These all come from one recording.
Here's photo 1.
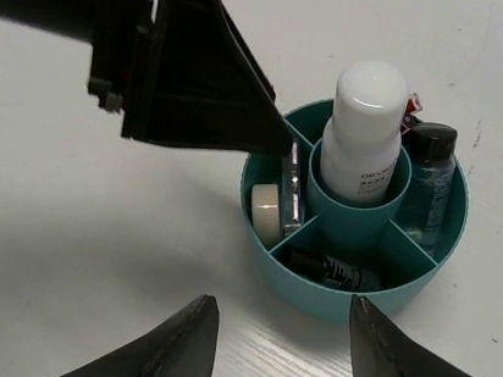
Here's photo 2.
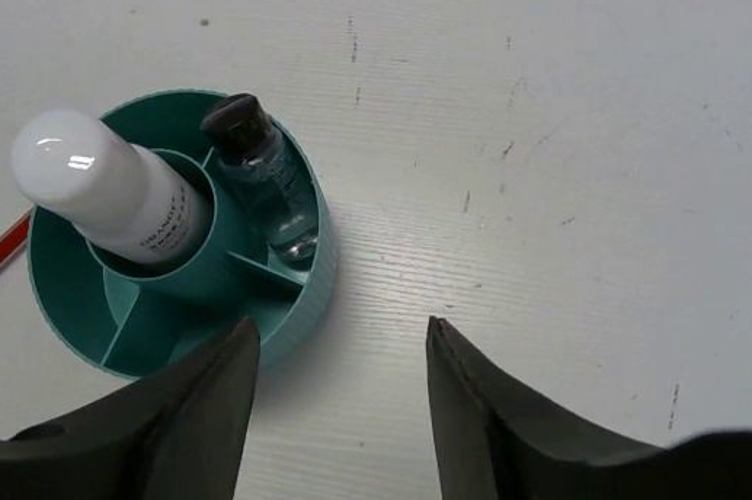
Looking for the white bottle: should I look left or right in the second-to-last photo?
right
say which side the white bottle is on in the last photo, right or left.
left
